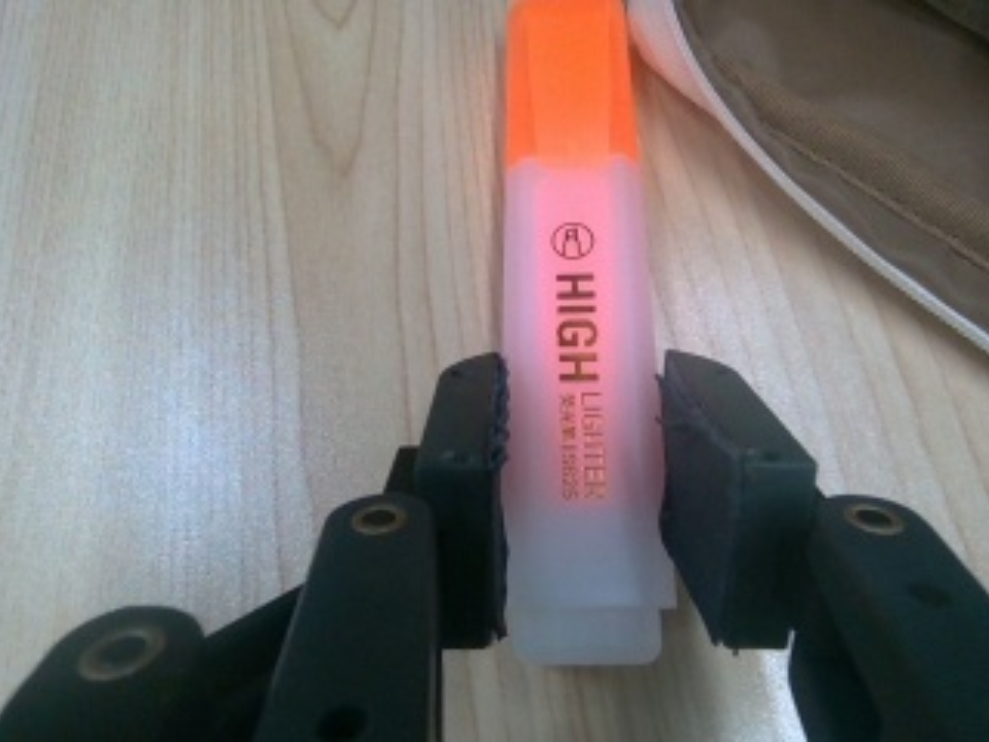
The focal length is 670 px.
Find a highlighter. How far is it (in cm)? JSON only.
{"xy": [591, 588], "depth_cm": 8.1}
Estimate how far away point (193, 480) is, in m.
0.115
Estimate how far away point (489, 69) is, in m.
0.143
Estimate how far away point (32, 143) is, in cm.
14.2
